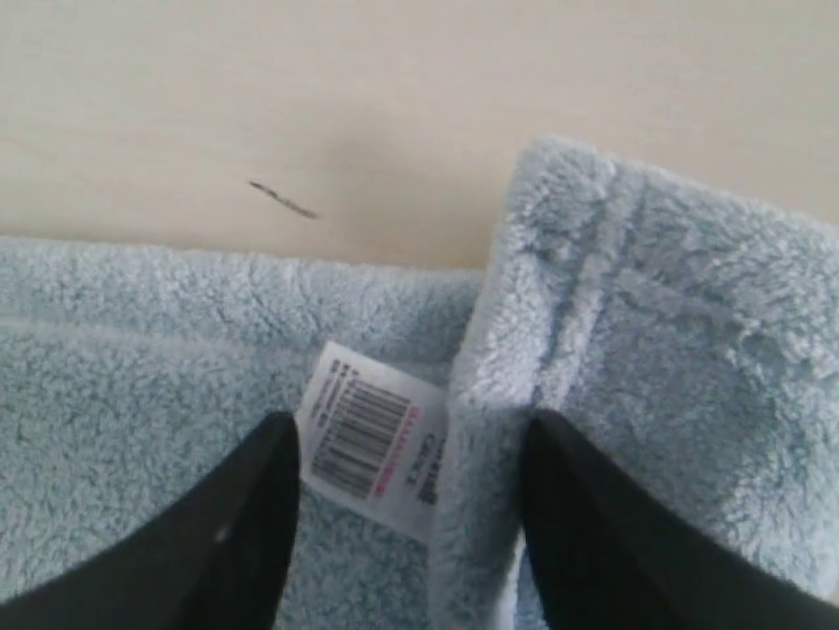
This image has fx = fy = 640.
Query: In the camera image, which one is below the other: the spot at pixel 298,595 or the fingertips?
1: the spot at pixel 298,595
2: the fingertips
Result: 1
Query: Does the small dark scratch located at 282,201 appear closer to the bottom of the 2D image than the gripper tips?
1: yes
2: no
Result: 2
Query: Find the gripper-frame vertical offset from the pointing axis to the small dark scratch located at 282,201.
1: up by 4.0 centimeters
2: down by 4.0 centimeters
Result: 1
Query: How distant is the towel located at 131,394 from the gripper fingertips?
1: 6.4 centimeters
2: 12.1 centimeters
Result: 1
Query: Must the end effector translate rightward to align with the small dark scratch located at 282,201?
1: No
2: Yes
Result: 1
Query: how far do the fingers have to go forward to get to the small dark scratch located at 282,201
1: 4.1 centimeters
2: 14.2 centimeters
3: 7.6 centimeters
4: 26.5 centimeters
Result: 1
